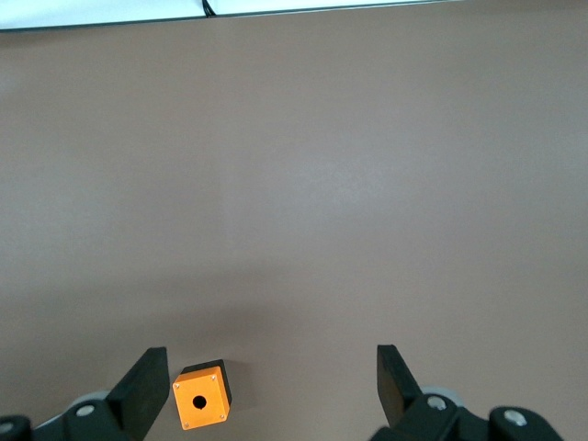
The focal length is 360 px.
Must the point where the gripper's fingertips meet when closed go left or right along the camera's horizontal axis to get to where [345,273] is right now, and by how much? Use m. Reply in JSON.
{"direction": "right", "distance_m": 0.099}

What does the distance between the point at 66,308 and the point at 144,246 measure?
0.176 meters

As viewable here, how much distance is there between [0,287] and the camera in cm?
61.6

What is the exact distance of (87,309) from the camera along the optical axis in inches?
24.49

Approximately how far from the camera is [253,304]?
63.0 cm

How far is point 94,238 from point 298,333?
0.397 metres

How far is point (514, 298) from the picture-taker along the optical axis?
64.1 cm

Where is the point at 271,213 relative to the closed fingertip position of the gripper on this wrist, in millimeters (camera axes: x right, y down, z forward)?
(-33, -74, 463)

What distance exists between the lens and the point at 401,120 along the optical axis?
2.060 ft

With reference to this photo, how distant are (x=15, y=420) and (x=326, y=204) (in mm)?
553

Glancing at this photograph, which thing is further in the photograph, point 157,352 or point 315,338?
point 315,338

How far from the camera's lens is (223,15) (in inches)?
24.35

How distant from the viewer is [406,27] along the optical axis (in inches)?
24.54

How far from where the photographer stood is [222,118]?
620 millimetres

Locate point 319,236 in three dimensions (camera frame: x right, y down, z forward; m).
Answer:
(0.041, 0.026, 0.630)

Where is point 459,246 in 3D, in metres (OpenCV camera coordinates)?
(0.294, 0.044, 0.636)

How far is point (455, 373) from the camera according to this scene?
2.104ft

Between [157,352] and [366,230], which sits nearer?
[157,352]

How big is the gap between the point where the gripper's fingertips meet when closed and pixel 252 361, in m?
0.510

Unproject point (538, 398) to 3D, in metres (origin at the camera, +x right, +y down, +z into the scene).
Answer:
(0.445, 0.324, 0.646)

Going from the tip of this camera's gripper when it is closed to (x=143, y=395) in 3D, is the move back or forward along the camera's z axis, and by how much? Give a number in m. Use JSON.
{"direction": "back", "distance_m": 0.039}

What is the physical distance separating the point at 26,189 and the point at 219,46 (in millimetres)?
419

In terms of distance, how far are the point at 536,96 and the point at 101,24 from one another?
0.778 metres

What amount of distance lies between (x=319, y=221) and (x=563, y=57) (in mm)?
528
